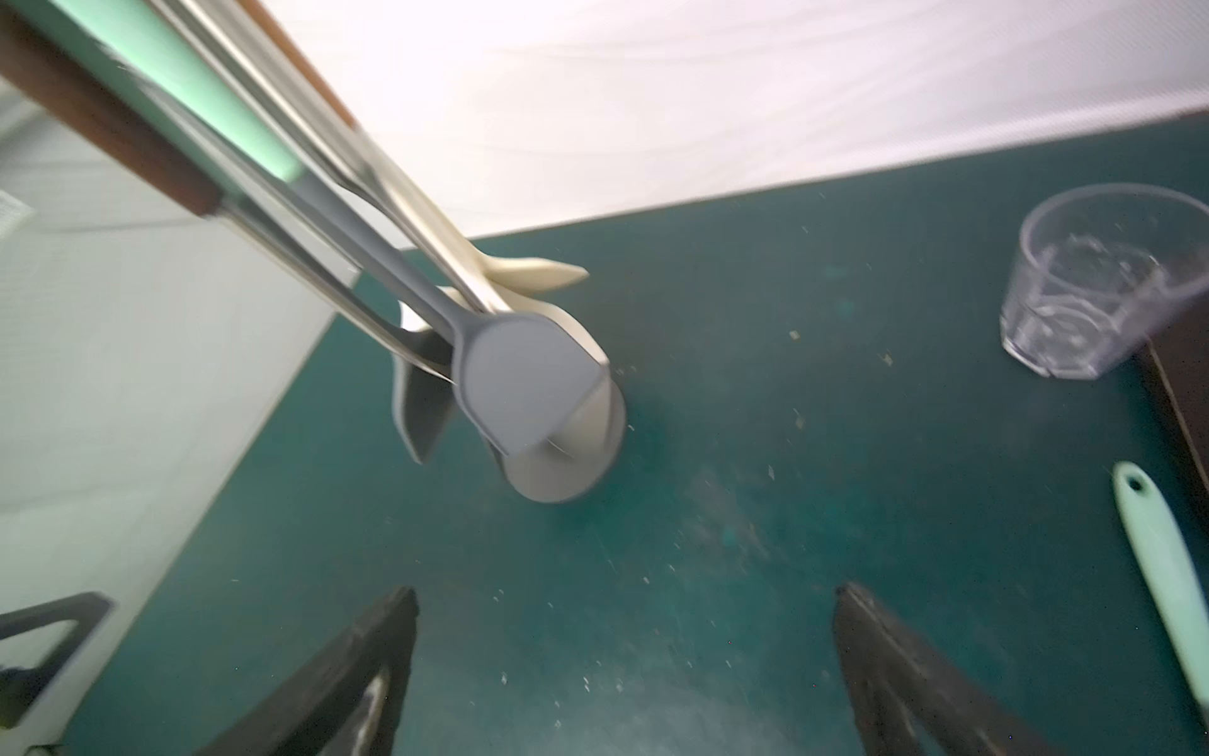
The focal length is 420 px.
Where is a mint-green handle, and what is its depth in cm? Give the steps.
Pixel: (123, 24)
Edges: (170, 93), (198, 57)
Size in pixels = √((198 - 170)² + (93 - 57)²) = 46 px
Real size ≈ 1.7 cm
Depth = focal length · real size / size in pixels = 420 · 1.7 / 46 = 15.5 cm
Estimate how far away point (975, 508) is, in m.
0.280
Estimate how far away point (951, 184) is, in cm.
42.2
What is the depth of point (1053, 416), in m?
0.290
